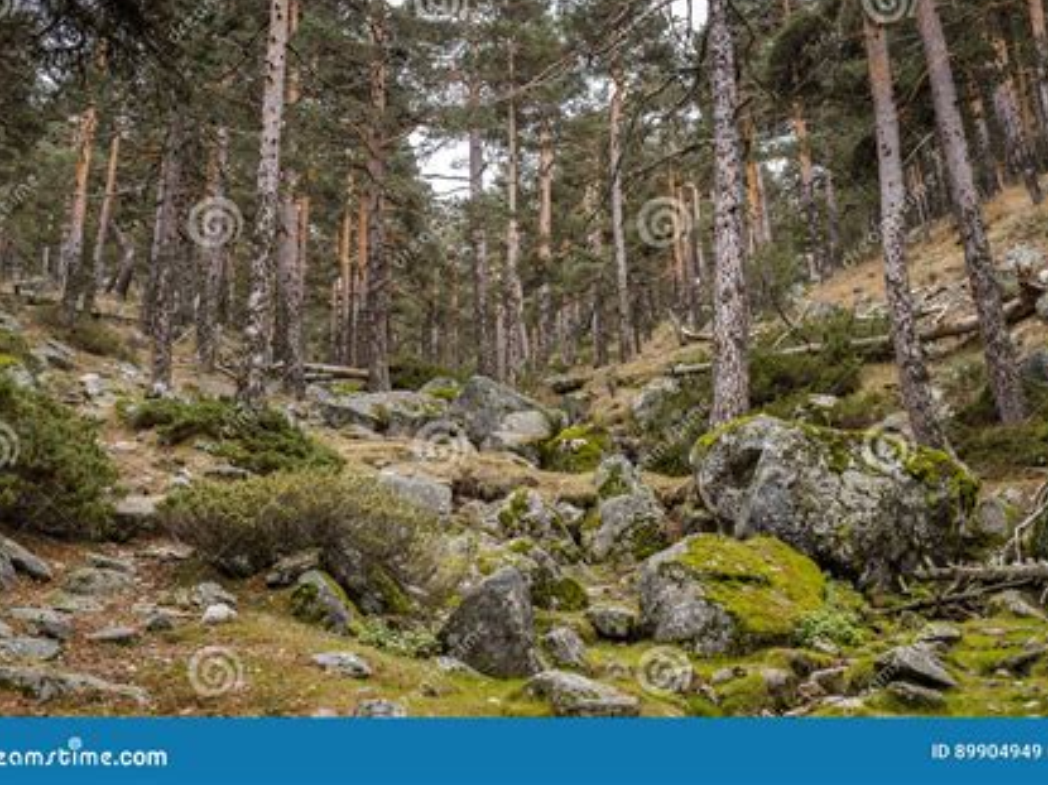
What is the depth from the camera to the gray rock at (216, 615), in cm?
607.6
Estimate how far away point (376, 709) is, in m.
4.67
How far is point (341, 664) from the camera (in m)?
5.37
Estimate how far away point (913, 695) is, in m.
5.22
